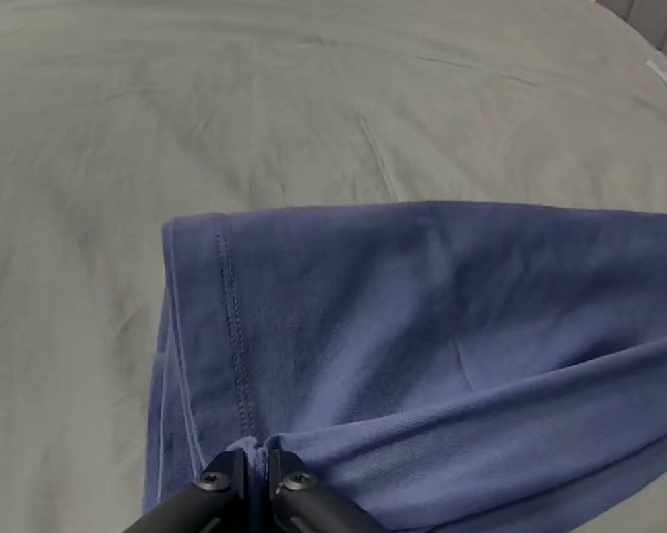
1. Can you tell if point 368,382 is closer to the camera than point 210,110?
yes
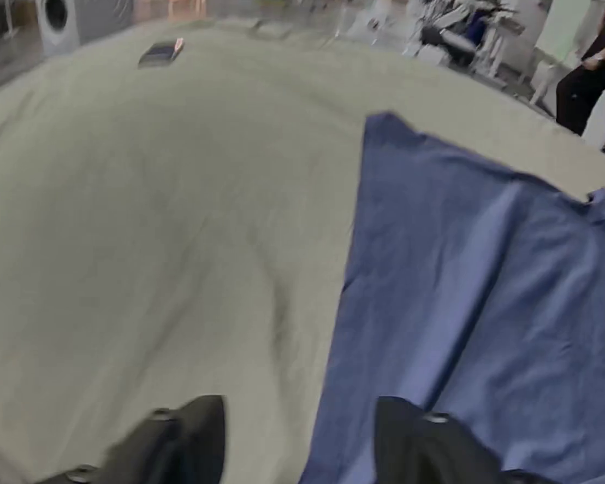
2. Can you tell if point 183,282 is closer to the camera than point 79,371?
no
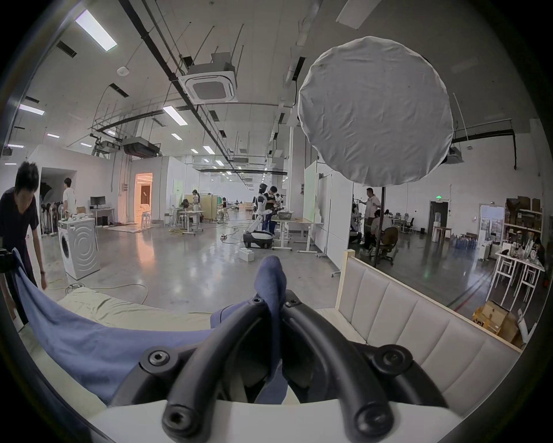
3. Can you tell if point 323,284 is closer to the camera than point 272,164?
yes
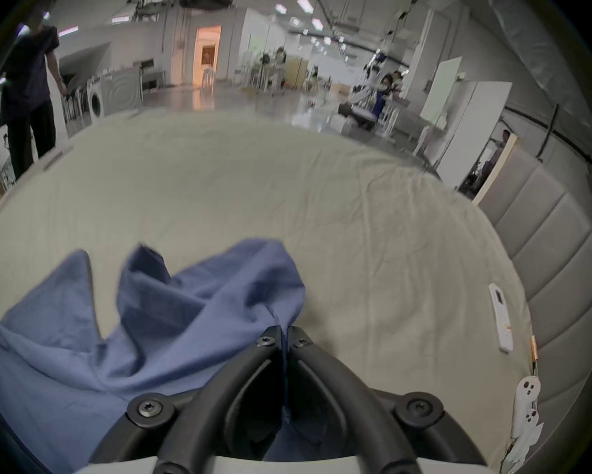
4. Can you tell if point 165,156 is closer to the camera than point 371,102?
yes
